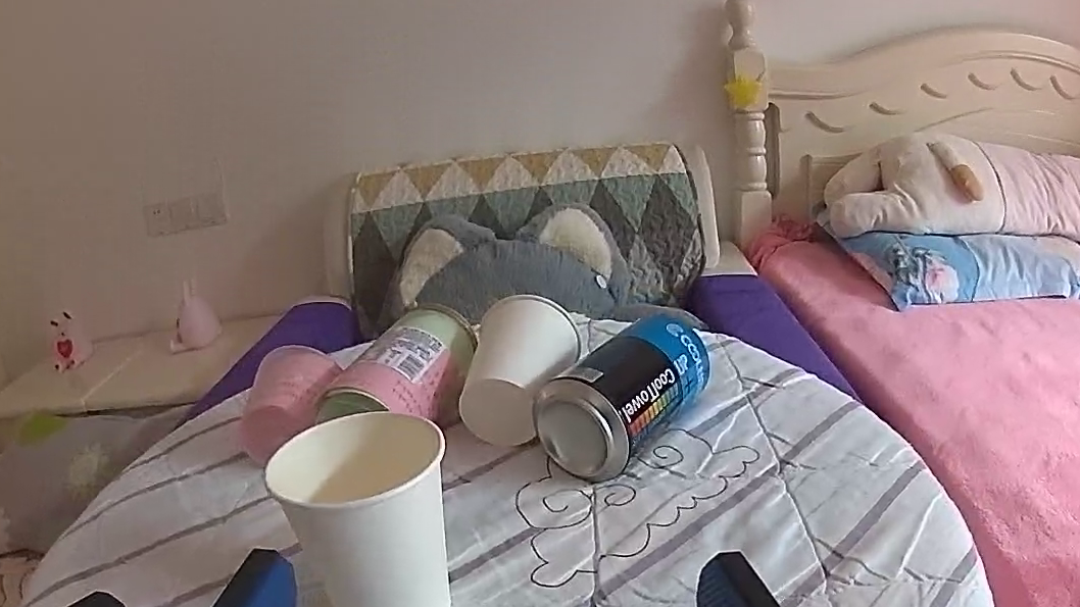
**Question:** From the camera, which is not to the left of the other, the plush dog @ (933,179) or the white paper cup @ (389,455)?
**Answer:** The plush dog.

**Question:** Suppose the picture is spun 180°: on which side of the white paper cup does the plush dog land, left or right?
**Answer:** Left.

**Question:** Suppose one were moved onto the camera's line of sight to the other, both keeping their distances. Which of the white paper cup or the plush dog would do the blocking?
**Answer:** The white paper cup.

